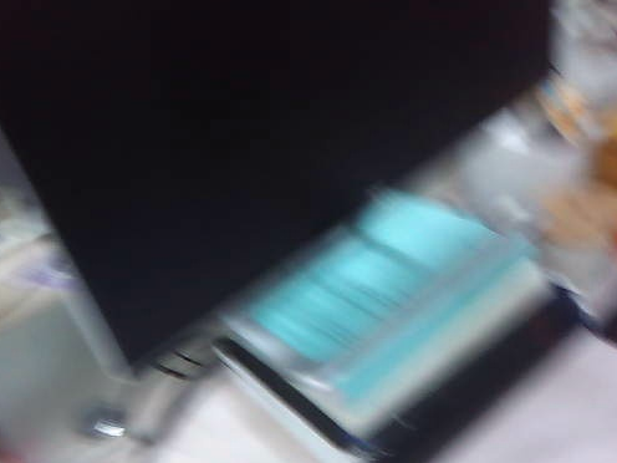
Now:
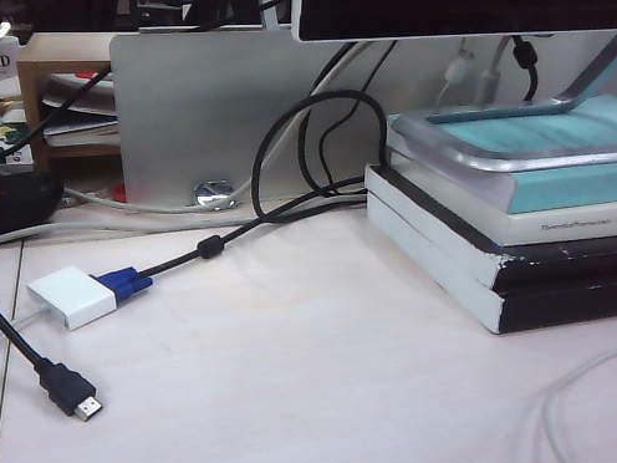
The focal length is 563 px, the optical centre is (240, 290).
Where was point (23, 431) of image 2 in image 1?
out of view
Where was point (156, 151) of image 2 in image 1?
[27, 419]
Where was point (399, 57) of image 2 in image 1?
hidden
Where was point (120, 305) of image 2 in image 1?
out of view
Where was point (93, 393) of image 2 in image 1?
out of view
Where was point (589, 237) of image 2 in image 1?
[415, 391]
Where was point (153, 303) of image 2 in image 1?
out of view
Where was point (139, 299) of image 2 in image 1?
out of view
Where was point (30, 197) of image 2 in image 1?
out of view
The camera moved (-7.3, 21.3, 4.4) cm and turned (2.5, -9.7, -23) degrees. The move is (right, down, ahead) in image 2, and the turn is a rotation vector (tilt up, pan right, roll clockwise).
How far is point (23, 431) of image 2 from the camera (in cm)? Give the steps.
Match in image 1: out of view, so can't triangulate
Depth ≈ 31.2 cm
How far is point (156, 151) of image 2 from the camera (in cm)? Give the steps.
Match in image 1: (27, 419)
Lens distortion: small
Without the rotation = (27, 419) rotated by (-2.5, 9.7, 23) degrees = (91, 366)
Shift in y = 366 - 151 = 215 px
Pixels from centre = 366 - 290 = 76 px
Depth = (focal length × move down - pixels from centre × move ahead) / shift = (563 × 21.3 - 76 × 4.4) / 215 = (11991.9 - 334.4) / 215 = 11657.5 / 215 = 54.2 cm
